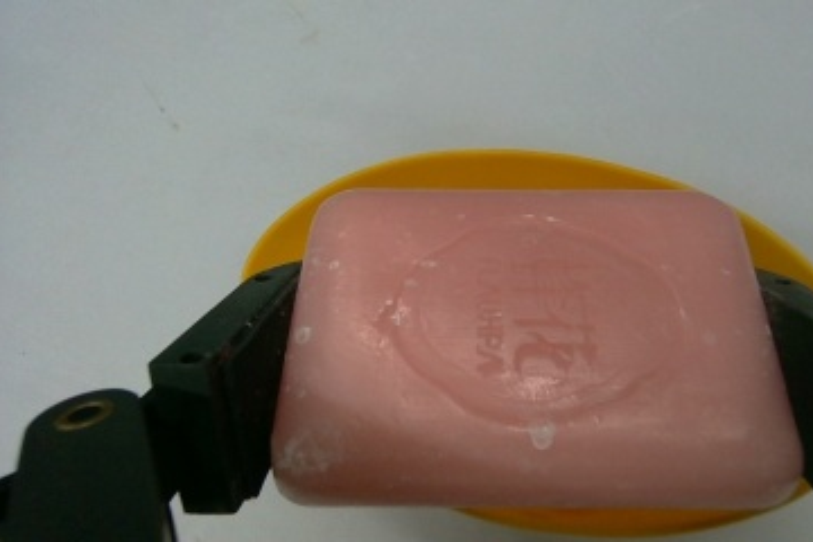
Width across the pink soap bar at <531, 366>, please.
Somewhere near 4.9 centimetres.

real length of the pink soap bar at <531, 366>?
Approximately 7.5 centimetres.

